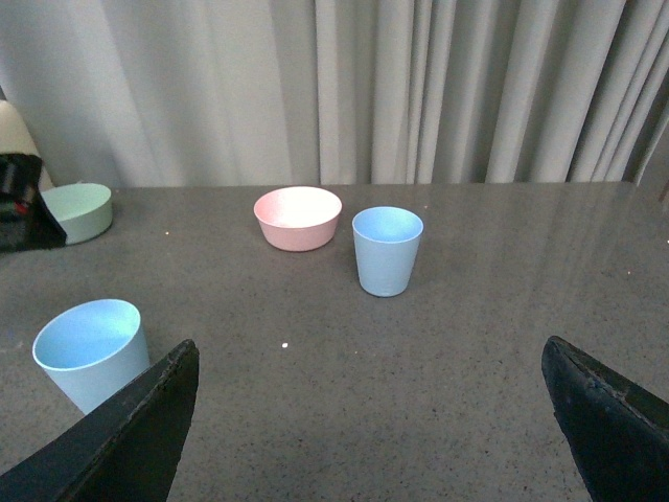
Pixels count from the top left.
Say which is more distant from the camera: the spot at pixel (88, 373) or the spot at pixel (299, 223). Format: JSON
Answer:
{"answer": "spot at pixel (299, 223)"}
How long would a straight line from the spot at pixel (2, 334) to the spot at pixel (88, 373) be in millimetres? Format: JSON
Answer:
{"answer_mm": 221}
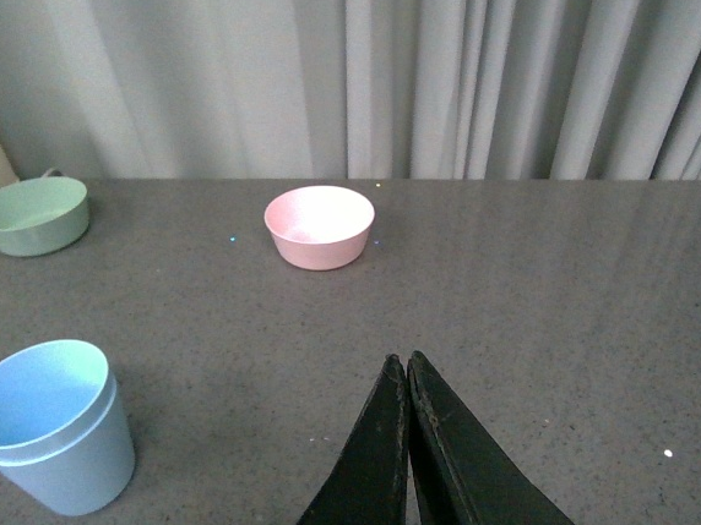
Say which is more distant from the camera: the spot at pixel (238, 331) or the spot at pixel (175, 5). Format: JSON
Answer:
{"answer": "spot at pixel (175, 5)"}
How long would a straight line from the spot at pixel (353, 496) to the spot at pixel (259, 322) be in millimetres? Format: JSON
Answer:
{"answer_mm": 409}
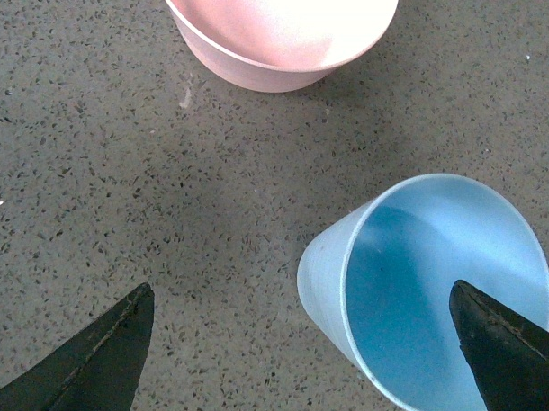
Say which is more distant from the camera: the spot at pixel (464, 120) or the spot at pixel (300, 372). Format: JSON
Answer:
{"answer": "spot at pixel (464, 120)"}
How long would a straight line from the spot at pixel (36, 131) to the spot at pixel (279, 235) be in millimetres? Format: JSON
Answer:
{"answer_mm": 126}
